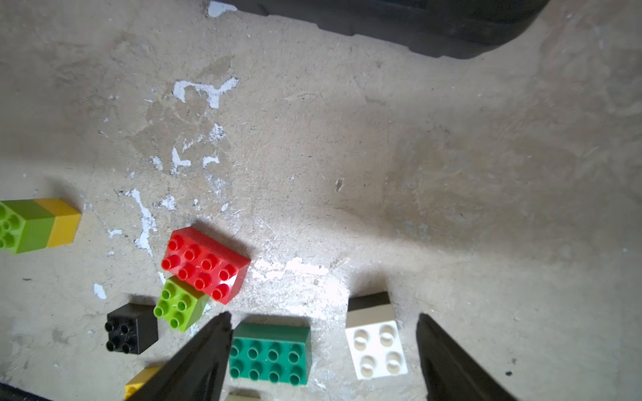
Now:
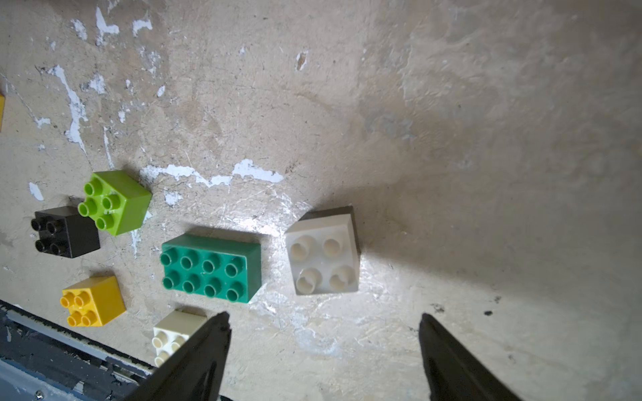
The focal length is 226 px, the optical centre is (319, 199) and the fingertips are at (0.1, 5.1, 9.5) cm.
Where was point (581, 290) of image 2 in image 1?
[577, 348]
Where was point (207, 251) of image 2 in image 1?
[269, 341]
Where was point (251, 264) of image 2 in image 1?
[307, 348]
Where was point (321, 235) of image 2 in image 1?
[375, 330]
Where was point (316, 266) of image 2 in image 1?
[371, 354]
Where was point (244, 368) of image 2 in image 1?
out of view
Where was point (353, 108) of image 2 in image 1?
[382, 217]
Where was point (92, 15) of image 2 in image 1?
[169, 153]
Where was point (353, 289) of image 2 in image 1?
[404, 370]
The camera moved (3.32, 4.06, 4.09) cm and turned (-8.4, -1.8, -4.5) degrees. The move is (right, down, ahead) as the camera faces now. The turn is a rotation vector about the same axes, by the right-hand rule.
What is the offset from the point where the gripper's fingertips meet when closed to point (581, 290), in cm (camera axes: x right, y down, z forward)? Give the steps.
In image 1: (577, 348)
Lens distortion: small, but non-square pixels can throw off triangulation
Depth by eye ≈ 12.3 cm
Right of the camera ≈ 14.4 cm
Down from the camera ≈ 4.6 cm
Offset = (right, down, depth) - fingertips = (14.4, 4.6, 12.3) - (0.1, 5.1, 9.5) = (14.3, -0.5, 2.8) cm
Between the fingers? no
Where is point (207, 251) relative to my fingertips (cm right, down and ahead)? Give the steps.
In image 1: (269, 341)
Lens distortion: small
Without the rotation = (269, 341) rotated by (8.4, 1.8, 4.5) degrees = (271, 294)
Disparity in x = 271 - 207 = 64 px
Pixels from centre = 271 - 319 = -48 px
Depth = (focal length × move right - pixels from centre × move ahead) / disparity = (226 × 3.32 - (-48) × 4.09) / 64 = (750.32 - (-196.32)) / 64 = 946.64 / 64 = 14.8 cm
Right of the camera ≈ -7.4 cm
Down from the camera ≈ 3.2 cm
Offset = (right, down, depth) - fingertips = (-7.4, 3.2, 14.8) - (0.1, 5.1, 9.5) = (-7.5, -1.9, 5.3) cm
Between the fingers? no
